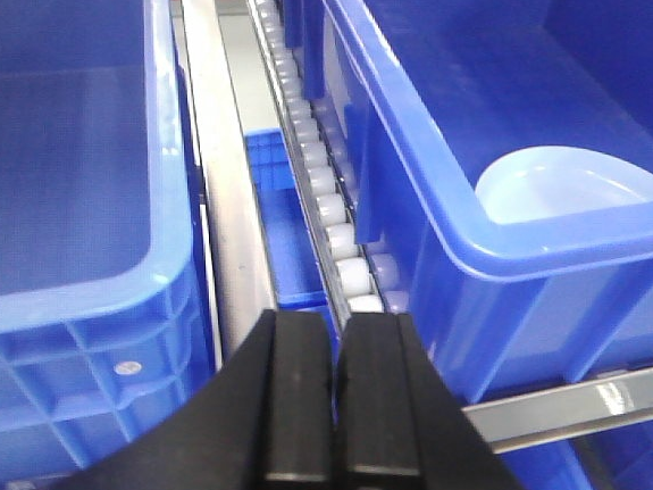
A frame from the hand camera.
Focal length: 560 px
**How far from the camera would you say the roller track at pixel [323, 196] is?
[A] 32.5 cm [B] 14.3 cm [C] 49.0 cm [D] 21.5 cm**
C

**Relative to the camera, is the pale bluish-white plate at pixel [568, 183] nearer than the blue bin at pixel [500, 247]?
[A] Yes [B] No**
B

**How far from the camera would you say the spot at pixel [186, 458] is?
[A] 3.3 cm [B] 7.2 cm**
B

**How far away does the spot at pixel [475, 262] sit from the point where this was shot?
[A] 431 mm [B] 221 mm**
B

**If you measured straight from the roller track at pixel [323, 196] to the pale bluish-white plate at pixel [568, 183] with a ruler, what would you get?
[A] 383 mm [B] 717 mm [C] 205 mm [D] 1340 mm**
C

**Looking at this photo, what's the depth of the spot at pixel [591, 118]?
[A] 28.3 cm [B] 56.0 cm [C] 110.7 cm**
B

